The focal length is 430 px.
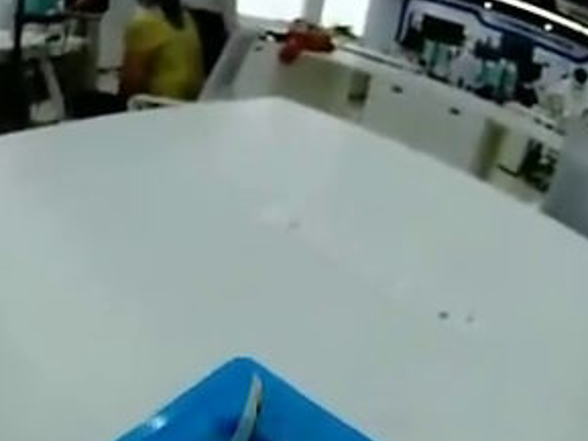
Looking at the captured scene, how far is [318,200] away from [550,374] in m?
0.37

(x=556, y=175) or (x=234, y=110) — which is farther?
(x=556, y=175)

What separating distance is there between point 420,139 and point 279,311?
2.34 meters

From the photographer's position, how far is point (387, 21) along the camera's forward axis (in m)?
5.65

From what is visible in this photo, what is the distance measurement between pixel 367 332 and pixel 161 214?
256 millimetres

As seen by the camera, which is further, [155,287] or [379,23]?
[379,23]

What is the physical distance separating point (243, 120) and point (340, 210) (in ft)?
1.25

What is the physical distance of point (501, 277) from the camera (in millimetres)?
516

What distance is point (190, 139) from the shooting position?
0.71 m

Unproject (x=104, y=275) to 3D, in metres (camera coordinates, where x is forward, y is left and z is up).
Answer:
(0.348, 0.164, -0.047)

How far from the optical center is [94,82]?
2.23 m

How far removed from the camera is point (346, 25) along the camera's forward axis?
547.7 cm

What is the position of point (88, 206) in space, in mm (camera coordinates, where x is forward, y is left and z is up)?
(443, 228, 18)

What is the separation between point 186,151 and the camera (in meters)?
0.65

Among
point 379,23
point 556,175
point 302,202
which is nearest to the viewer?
point 302,202

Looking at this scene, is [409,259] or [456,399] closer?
[456,399]

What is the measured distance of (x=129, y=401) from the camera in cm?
24.5

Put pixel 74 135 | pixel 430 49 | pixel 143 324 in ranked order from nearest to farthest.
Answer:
pixel 143 324 → pixel 74 135 → pixel 430 49

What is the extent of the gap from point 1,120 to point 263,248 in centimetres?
241.7

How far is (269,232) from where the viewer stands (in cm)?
47.9

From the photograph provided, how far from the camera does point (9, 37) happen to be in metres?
1.87

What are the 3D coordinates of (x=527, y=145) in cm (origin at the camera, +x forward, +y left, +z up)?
(402.6, -248.6, 81.3)

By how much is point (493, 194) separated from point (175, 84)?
4.341 feet
